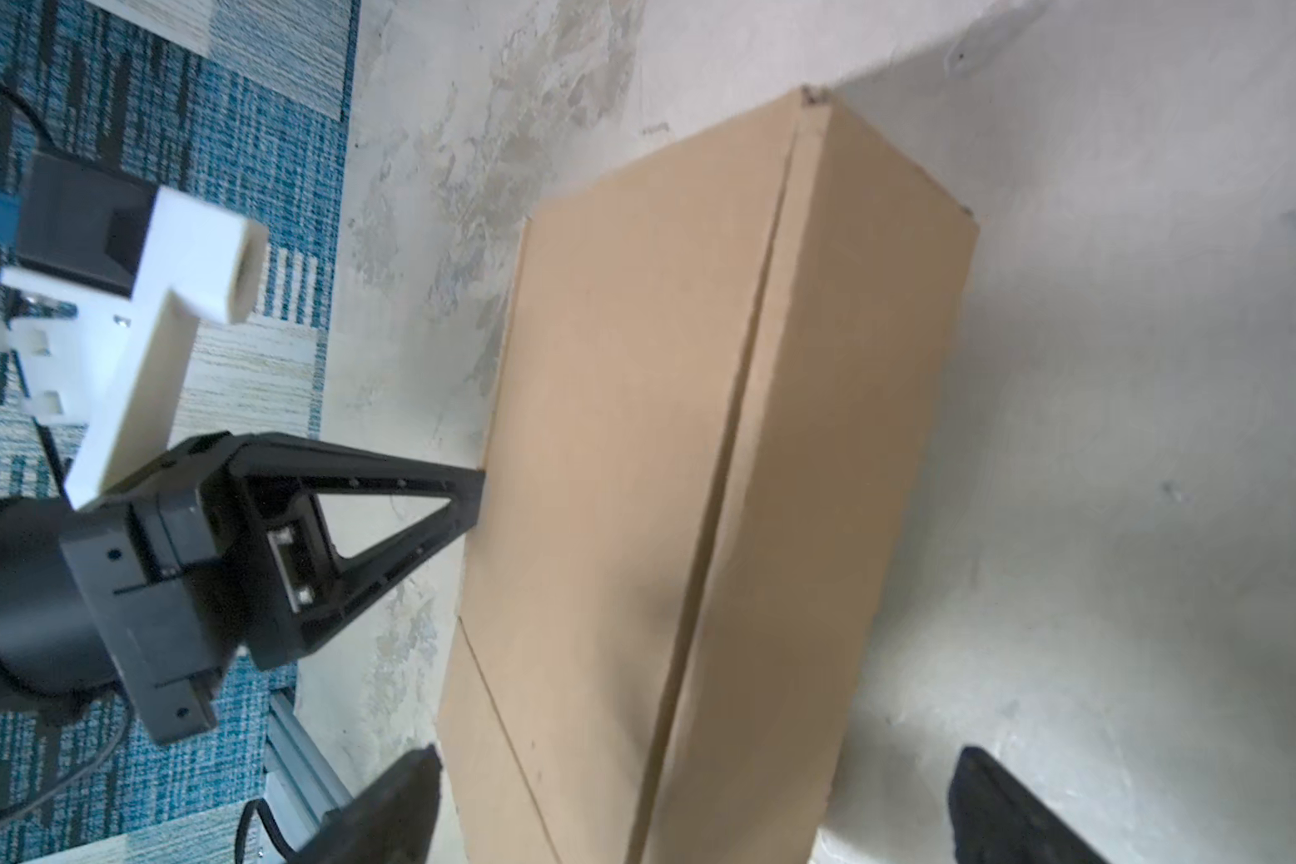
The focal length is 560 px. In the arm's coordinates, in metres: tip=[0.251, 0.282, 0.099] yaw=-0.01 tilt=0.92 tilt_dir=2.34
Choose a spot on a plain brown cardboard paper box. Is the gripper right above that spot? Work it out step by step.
Plain brown cardboard paper box: at (737, 290)
Where the gripper would land: (691, 785)
Gap right in the image ~ 0.012 m
Gap up in the image ~ 0.078 m
Image right, in the arm's axes = (cos(yaw), sin(yaw)) = (cos(-0.01), sin(-0.01)) = (1.000, -0.010)
Image up, in the arm's axes = (-sin(yaw), cos(yaw)) = (0.010, 1.000)
Move = gap right * image right + gap up * image up = 0.012 * (1.000, -0.010) + 0.078 * (0.010, 1.000) = (0.013, 0.078) m
Goal = tip + move = (0.251, 0.282) + (0.013, 0.078) = (0.264, 0.360) m
Length of the move = sqrt(0.013**2 + 0.078**2) = 0.079 m
Lined up (within 0.02 m)? 0.079 >= 0.02, so no
